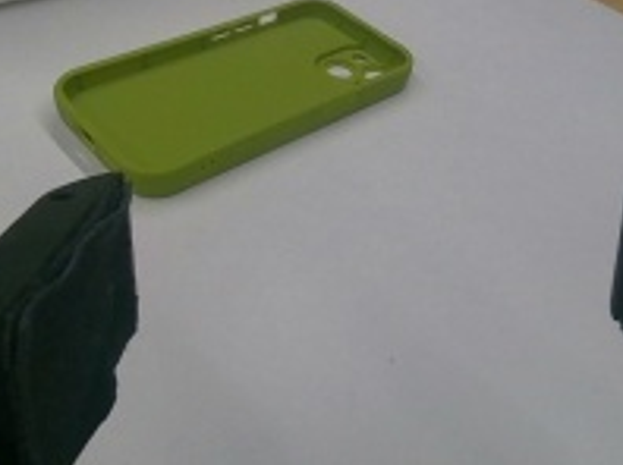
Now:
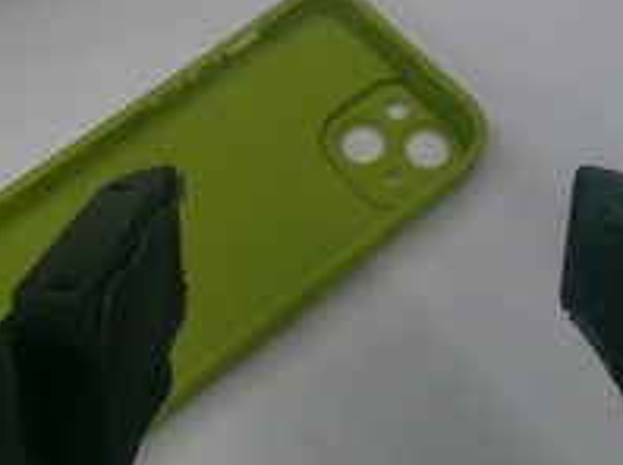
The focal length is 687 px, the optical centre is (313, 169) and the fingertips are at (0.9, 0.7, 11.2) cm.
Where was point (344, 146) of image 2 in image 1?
[328, 71]
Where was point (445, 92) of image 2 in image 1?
[389, 47]
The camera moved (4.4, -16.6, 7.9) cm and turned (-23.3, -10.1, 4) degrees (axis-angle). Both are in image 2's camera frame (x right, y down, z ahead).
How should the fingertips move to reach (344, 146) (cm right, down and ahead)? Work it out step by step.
Match in image 1: (328, 71)
Lens distortion: small
With the camera's turn undone = (328, 71) rotated by (23.3, 10.1, -4) degrees = (446, -263)
Disparity in y = -263 - 146 = -409 px
Pixels from centre = -263 - 169 = -432 px
Depth = (focal length × move down - pixels from centre × move ahead) / disparity = (687 × (-16.6) - (-432) × 7.9) / (-409) = (-11404.2 - (-3412.8)) / (-409) = -7991.4 / (-409) = 19.5 cm
Right of the camera = (x - centre x) × depth / focal length = (344 - 313) × 19.5 / 687 = 0.9 cm
Down from the camera = (y - centre y) × depth / focal length = (146 - 169) × 19.5 / 687 = -0.7 cm
Offset = (right, down, depth) - fingertips = (0.9, -0.7, 19.5) - (0.9, 0.7, 11.2) = (0.0, -1.4, 8.3) cm
Between the fingers? no
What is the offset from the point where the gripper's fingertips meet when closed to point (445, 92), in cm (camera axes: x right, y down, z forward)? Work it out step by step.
Match in image 1: (389, 47)
Lens distortion: small
With the camera's turn undone = (389, 47) rotated by (23.3, 10.1, -4) degrees = (521, -308)
Disparity in y = -308 - 92 = -400 px
Pixels from centre = -308 - 169 = -477 px
Depth = (focal length × move down - pixels from centre × move ahead) / disparity = (687 × (-16.6) - (-477) × 7.9) / (-400) = (-11404.2 - (-3768.3)) / (-400) = -7635.9 / (-400) = 19.1 cm
Right of the camera = (x - centre x) × depth / focal length = (445 - 313) × 19.1 / 687 = 3.7 cm
Down from the camera = (y - centre y) × depth / focal length = (92 - 169) × 19.1 / 687 = -2.1 cm
Offset = (right, down, depth) - fingertips = (3.7, -2.1, 19.1) - (0.9, 0.7, 11.2) = (2.8, -2.8, 7.9) cm
Between the fingers? no
